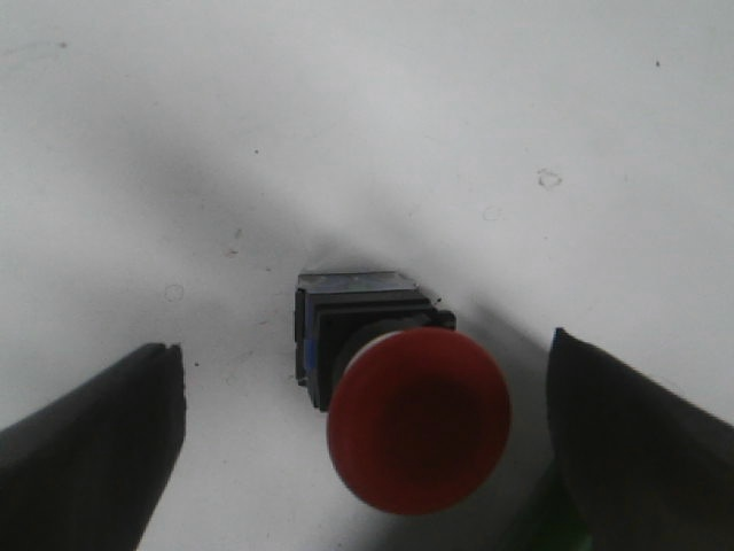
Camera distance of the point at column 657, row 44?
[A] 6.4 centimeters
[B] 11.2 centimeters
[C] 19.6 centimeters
[C] 19.6 centimeters

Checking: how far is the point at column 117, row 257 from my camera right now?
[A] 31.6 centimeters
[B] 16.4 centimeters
[B] 16.4 centimeters

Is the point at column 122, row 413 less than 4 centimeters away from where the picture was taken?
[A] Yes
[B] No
[B] No

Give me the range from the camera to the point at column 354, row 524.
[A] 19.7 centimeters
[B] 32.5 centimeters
[A] 19.7 centimeters

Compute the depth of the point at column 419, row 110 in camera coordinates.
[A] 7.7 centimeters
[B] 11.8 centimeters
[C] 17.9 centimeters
[C] 17.9 centimeters

